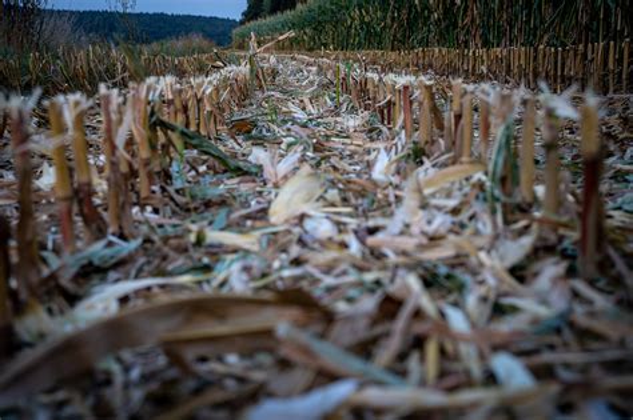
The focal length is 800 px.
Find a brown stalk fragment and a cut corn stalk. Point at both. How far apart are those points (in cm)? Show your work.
Brown stalk fragment: pixel (24, 204), depth ≈ 101.3 cm
Cut corn stalk: pixel (590, 191), depth ≈ 98.5 cm
Offset in the image plane ≈ 70.4 cm
Depth offset = 101.3 - 98.5 = 2.8 cm
Total distance = √(offset in the image plane² + depth offset²) = √(70.4² + 2.8²) = 70.5 cm
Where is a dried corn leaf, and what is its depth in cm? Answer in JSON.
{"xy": [297, 196], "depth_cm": 131.9}
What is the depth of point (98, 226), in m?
1.177
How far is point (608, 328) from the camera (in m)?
0.915
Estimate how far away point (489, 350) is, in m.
0.900
